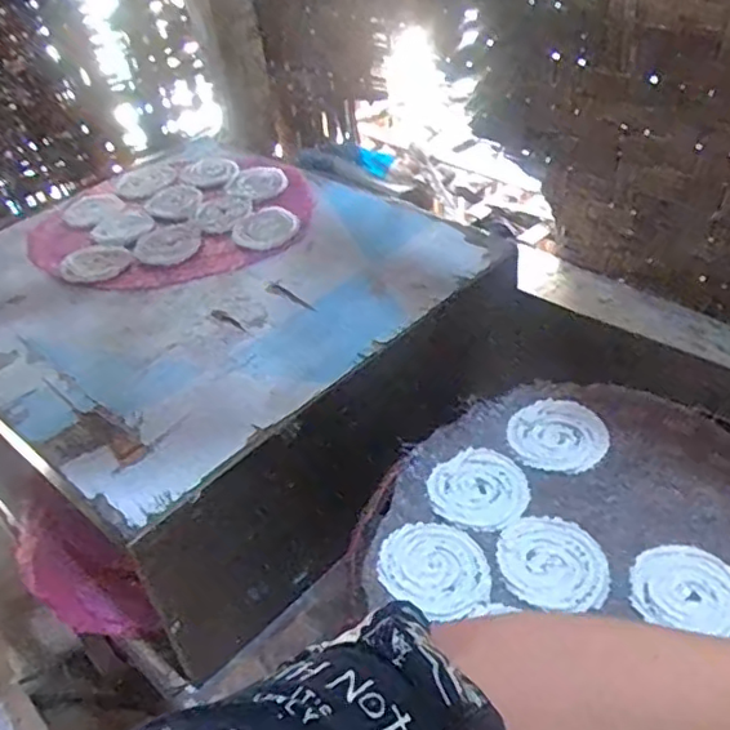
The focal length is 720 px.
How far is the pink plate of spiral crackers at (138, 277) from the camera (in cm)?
95.5
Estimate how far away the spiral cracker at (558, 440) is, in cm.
63.1
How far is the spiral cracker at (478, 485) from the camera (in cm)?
59.5
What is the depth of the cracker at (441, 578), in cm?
54.1
